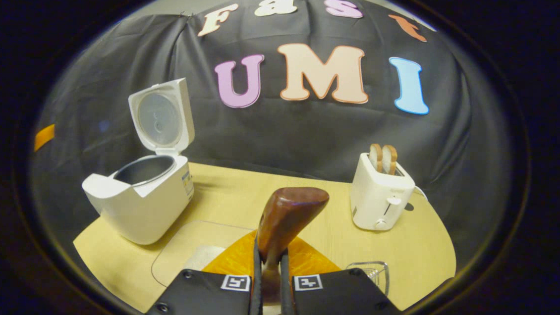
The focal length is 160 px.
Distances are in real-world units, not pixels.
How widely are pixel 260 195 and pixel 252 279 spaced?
1.545 ft

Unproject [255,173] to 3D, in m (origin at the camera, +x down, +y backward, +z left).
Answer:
(0.077, -0.689, 0.104)

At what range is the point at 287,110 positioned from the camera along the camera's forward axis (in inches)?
27.39

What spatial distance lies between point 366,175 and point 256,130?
560 millimetres

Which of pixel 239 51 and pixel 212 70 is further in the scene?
pixel 212 70

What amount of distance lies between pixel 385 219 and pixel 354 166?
1.380ft

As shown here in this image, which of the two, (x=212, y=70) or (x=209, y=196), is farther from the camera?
(x=212, y=70)

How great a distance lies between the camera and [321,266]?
0.08 meters

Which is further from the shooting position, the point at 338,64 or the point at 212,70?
the point at 212,70

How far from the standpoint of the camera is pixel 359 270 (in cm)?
6.0

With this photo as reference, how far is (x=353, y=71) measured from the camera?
55.0 centimetres

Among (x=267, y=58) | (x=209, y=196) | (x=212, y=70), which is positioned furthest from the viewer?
(x=212, y=70)

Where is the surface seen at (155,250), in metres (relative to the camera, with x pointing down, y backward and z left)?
(0.248, -0.227, 0.297)

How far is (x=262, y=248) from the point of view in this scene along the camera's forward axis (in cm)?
8.9

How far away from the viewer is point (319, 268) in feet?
0.25

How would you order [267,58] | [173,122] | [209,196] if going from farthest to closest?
[267,58] → [209,196] → [173,122]

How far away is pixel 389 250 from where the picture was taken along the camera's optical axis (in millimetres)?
259

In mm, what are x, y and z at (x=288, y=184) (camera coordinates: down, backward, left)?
(116, -602, -34)

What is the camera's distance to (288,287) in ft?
0.18

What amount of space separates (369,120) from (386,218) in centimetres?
48.3

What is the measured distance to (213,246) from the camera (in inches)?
11.02

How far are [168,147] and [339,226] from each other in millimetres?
563

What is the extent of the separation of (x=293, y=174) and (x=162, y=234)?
2.156ft
